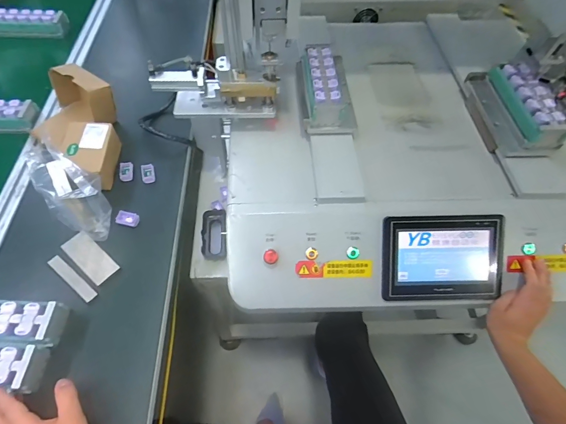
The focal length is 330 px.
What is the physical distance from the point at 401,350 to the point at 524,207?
31.99 inches

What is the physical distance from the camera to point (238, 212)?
558 mm

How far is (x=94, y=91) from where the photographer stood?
2.105ft

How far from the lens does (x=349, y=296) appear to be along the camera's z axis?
56.7 cm

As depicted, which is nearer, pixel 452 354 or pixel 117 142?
pixel 117 142

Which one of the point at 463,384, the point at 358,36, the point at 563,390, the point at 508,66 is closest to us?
the point at 563,390

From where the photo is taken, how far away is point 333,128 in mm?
627

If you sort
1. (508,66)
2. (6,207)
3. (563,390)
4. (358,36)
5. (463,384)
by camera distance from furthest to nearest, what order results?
(463,384) → (358,36) → (508,66) → (6,207) → (563,390)

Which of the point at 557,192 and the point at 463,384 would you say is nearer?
the point at 557,192

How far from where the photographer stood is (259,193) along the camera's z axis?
575 mm

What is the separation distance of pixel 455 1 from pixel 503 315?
67.0 centimetres

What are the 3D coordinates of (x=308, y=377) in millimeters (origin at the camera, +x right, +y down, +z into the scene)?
(80, 542, 1075)

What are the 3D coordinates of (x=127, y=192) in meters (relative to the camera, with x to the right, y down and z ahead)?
(-0.305, -0.039, 0.632)

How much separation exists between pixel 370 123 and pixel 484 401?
3.431 feet

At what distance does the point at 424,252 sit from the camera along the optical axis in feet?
1.878

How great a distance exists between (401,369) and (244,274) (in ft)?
3.133

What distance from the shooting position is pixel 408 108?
0.712m

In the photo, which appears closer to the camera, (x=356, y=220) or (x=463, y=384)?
(x=356, y=220)

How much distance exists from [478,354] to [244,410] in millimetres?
811

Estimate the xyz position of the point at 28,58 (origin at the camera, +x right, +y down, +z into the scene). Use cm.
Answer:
(-82.3, -49.6, 103.5)

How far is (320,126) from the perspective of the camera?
0.627 m

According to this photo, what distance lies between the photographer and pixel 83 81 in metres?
0.640

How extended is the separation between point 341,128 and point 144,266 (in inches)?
17.45
